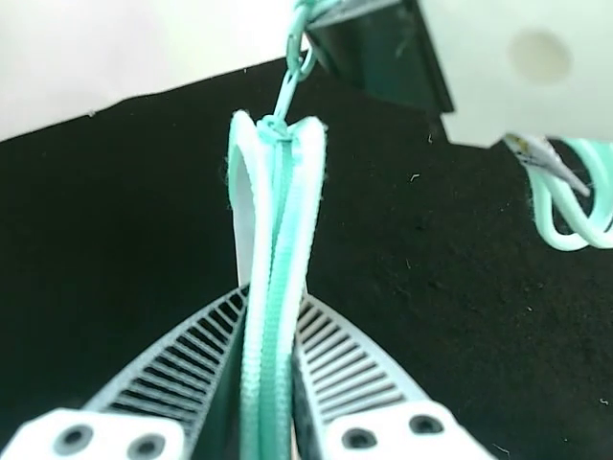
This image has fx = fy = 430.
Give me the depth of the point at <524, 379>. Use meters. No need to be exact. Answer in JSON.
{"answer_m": 0.30}

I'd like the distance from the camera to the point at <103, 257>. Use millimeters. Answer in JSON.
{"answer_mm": 430}

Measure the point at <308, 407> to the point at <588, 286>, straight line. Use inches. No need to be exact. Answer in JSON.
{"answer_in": 12}

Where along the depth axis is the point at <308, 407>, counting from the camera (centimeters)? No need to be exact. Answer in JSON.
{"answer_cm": 9}

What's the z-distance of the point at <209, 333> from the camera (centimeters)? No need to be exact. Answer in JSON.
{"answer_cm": 11}

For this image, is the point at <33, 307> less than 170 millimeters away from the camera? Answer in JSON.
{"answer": false}

